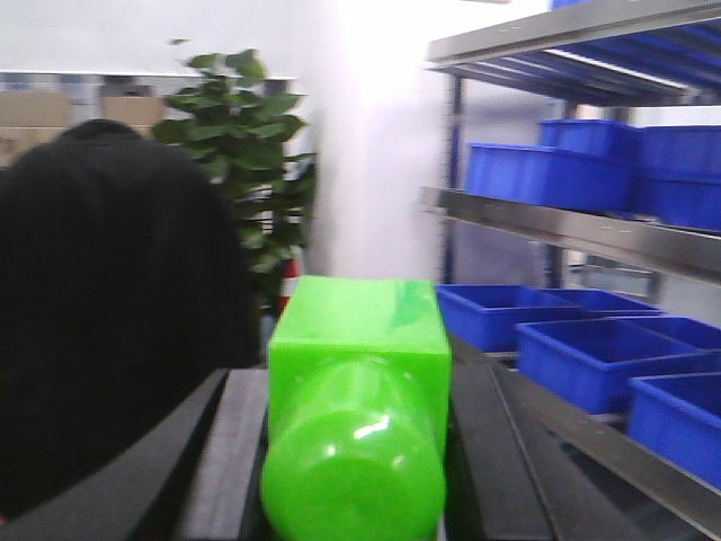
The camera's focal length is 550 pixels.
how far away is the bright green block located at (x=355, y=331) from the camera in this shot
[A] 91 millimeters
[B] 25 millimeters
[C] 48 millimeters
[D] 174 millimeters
[A] 91 millimeters
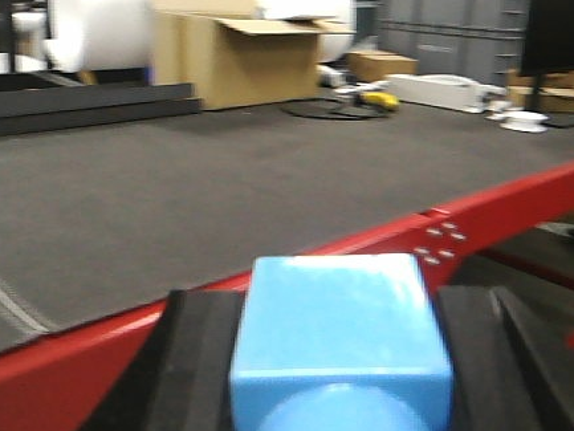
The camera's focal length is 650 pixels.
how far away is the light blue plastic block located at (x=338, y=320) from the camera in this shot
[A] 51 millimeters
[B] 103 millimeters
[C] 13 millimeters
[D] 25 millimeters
[B] 103 millimeters
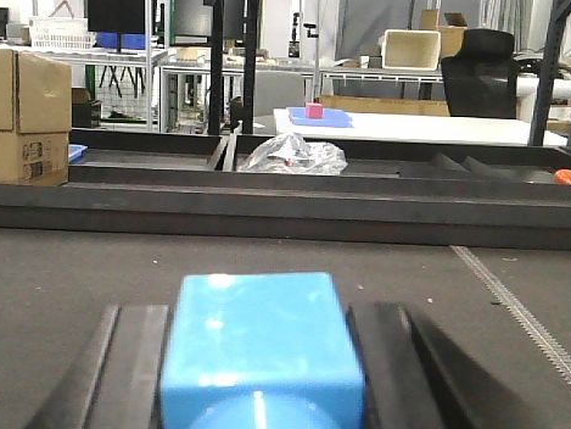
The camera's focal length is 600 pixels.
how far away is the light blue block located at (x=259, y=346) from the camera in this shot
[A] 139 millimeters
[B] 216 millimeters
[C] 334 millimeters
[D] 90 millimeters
[D] 90 millimeters
